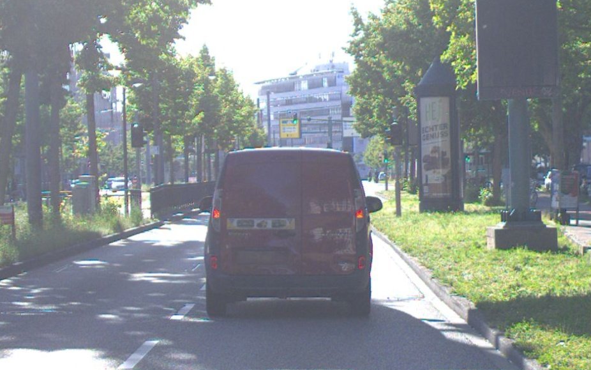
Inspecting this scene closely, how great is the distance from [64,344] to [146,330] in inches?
85.5

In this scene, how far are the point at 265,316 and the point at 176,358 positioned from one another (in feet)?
19.3

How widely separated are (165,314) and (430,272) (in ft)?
35.0

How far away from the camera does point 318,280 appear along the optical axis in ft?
72.2

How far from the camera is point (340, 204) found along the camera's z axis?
22.0 meters

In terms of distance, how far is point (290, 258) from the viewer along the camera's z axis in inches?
869

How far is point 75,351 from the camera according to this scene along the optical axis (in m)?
19.1

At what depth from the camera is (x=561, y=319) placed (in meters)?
20.3

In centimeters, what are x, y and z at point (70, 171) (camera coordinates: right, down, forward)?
(-519, -31, 5061)

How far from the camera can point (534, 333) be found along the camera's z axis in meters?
18.5

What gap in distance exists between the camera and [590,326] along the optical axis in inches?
749

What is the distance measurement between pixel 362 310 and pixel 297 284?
1.05m

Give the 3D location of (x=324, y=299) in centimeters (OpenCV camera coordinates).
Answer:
(30, 116, 2245)

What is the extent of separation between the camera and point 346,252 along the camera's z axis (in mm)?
22035

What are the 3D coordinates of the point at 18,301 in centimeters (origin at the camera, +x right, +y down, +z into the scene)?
(-335, 140, 2654)

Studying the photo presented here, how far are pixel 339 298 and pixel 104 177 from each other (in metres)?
34.0

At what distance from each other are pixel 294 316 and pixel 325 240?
2237 mm

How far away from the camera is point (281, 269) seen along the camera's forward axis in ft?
72.4
